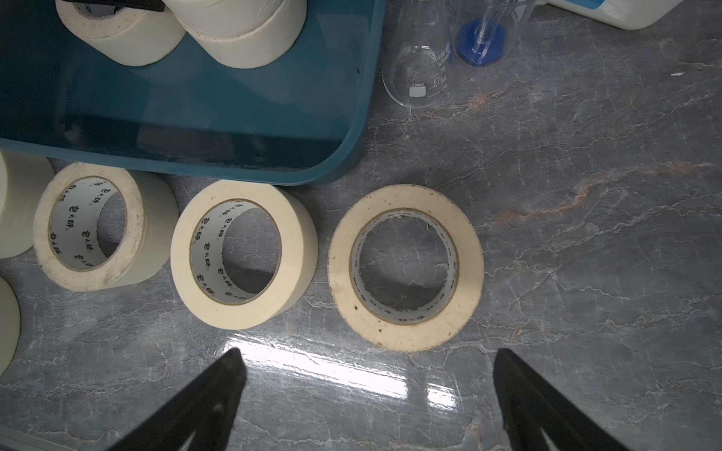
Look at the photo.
Input: distance gripper fingertips→the carried roll located at column 73, row 260? Answer in inches.
Output: 12.0
